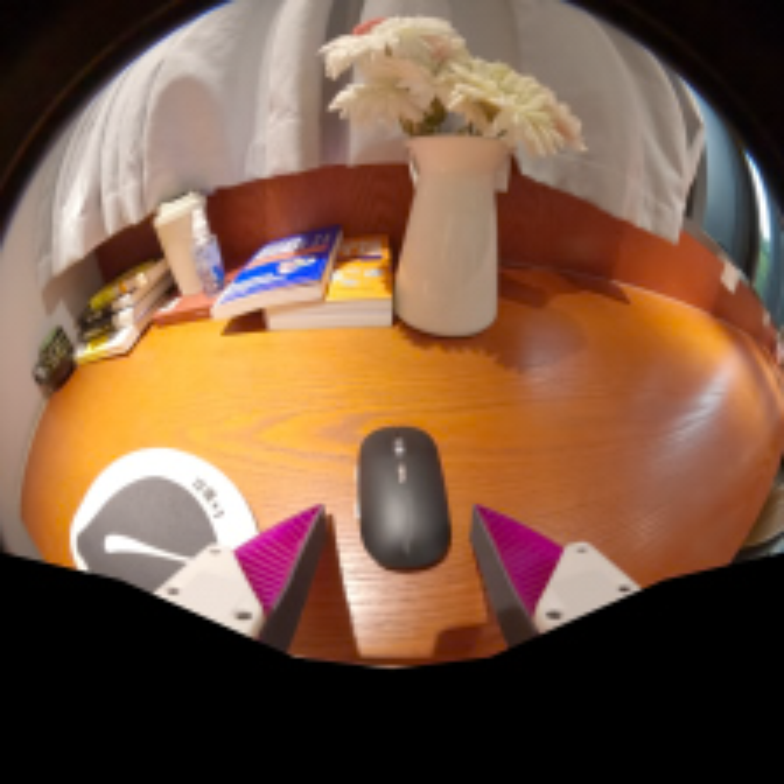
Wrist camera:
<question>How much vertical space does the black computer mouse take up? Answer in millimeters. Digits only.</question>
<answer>28</answer>
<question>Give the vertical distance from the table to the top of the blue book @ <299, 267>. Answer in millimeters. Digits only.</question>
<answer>62</answer>
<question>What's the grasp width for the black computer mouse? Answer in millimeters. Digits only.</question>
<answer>54</answer>
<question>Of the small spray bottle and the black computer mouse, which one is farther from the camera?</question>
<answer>small spray bottle</answer>
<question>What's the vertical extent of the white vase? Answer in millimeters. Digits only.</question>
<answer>209</answer>
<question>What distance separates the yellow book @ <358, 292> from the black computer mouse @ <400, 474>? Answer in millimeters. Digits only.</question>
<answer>224</answer>
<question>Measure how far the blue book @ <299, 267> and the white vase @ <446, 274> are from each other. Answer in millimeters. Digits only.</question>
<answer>181</answer>
